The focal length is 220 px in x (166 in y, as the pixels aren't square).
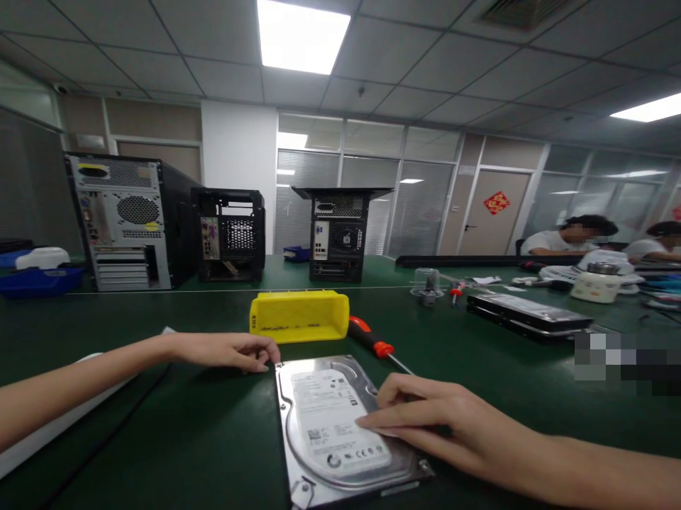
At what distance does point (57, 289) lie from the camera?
0.44 m

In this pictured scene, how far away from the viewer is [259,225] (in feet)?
2.07

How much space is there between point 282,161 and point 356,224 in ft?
11.29

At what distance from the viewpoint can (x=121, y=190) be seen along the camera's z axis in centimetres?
44.7

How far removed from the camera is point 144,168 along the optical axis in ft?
1.47

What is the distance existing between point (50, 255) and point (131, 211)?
1.708 ft

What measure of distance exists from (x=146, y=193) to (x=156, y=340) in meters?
0.49

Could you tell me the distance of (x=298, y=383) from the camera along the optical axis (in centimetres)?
23.3

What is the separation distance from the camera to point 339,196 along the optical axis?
2.118ft

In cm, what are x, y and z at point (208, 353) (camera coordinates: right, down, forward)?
(-13.5, 13.5, 21.2)

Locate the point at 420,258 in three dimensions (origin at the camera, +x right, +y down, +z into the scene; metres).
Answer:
(0.346, 0.023, 1.040)

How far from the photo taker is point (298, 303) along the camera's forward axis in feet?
1.21

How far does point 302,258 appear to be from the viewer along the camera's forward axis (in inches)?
38.64

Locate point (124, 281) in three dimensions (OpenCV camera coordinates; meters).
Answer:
(-0.556, 0.092, 0.501)

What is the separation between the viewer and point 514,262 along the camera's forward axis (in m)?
1.29
